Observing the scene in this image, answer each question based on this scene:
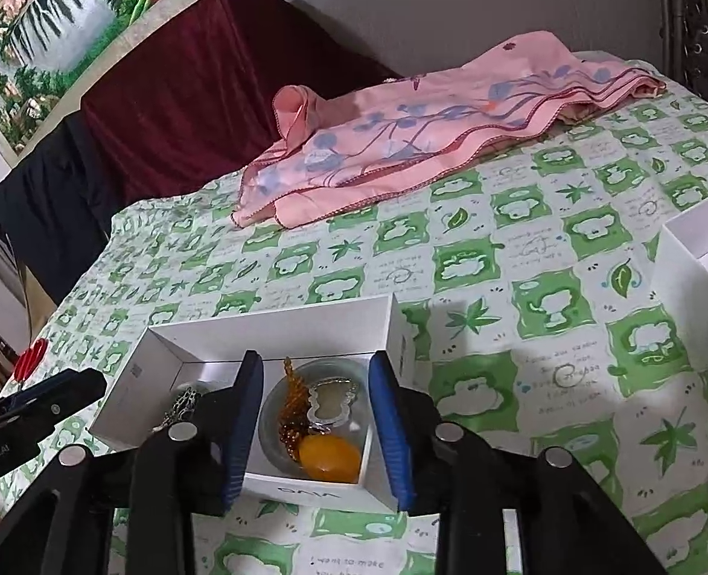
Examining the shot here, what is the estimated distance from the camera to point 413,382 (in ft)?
0.614

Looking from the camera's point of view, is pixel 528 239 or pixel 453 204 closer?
pixel 528 239

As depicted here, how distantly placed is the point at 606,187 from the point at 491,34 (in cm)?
47.8

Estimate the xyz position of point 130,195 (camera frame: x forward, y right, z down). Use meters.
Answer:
(0.646, -0.457, -0.189)

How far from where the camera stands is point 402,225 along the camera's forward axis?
288 millimetres

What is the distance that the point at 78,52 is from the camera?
1.903ft

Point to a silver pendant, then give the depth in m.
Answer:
[334,401], 0.180 m

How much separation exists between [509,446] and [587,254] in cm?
12.7

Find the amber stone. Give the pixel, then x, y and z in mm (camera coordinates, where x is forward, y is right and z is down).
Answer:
(331, 458), at (149, -9, 75)

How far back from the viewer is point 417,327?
0.697 ft

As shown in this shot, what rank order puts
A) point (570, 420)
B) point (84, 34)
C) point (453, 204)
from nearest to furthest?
1. point (570, 420)
2. point (453, 204)
3. point (84, 34)

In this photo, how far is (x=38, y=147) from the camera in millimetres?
674

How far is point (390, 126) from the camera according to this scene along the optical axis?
0.391 meters

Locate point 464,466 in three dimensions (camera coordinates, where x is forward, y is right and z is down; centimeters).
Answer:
(6.8, 2.4, 3.7)

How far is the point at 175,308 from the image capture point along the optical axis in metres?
0.332

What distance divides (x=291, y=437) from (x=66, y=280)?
3.352 ft

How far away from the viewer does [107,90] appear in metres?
0.490

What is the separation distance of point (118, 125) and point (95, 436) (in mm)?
605

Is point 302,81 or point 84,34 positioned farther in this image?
point 84,34
